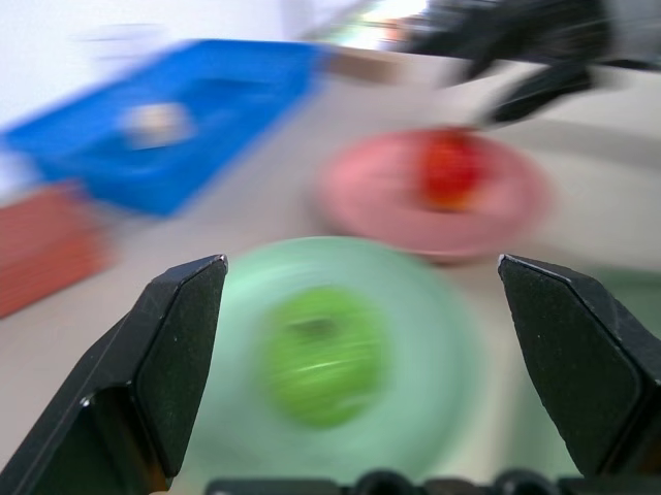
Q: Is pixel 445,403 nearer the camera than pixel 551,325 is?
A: nope
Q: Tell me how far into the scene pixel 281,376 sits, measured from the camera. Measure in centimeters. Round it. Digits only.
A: 20
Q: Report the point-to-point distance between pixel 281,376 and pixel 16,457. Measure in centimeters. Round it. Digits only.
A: 15
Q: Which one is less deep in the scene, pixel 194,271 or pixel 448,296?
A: pixel 194,271
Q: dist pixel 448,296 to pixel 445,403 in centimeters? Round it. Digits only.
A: 7
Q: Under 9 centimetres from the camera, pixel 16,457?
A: yep
